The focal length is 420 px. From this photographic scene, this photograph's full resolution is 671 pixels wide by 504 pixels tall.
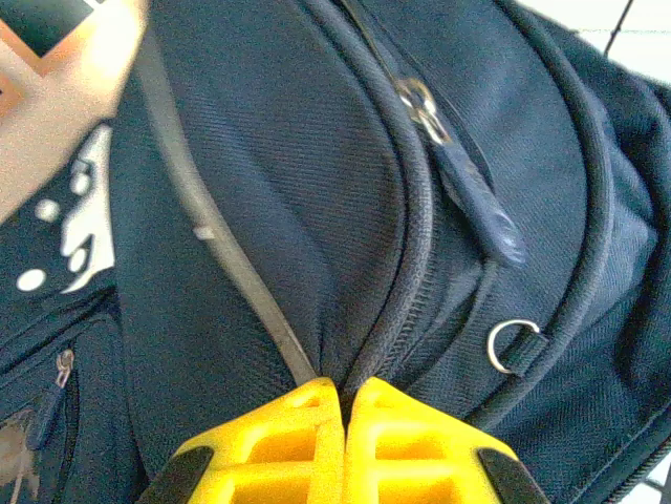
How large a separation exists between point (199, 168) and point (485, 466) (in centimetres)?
11.4

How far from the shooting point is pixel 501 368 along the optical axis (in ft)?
0.377

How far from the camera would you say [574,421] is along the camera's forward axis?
135 millimetres

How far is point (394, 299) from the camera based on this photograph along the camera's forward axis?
99mm

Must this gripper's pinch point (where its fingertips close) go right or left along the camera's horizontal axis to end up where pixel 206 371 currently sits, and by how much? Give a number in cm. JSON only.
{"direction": "left", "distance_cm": 4.2}

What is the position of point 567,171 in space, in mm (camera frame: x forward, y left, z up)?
(141, -80, 28)

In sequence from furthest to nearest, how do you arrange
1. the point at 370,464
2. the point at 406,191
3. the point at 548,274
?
the point at 548,274 → the point at 406,191 → the point at 370,464

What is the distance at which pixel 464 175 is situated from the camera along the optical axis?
0.113 metres

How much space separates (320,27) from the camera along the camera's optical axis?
12.8 cm

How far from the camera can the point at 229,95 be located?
5.39 inches

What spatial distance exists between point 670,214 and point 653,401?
6.9cm

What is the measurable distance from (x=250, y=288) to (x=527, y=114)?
0.112 meters

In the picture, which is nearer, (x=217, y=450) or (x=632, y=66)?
(x=217, y=450)

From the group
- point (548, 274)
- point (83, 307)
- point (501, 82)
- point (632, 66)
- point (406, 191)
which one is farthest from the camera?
point (632, 66)

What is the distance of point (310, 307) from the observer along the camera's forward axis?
11.1 centimetres

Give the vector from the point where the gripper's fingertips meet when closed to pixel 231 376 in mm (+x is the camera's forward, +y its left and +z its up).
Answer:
(31, 32, -2)

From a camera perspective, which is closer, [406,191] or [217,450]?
[217,450]

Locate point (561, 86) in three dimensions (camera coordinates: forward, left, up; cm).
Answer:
(15.3, -8.5, 6.2)

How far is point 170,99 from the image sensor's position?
142mm

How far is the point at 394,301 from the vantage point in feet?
0.324

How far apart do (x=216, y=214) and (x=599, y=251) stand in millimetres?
120

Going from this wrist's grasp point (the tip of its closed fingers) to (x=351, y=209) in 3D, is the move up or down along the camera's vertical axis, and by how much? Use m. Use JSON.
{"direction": "up", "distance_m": 0.046}

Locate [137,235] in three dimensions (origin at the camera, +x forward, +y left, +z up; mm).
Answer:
(167, 79, 8)

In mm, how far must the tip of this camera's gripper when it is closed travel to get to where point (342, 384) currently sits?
5

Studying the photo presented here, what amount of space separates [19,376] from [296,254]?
196 mm

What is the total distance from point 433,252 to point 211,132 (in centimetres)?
8.1
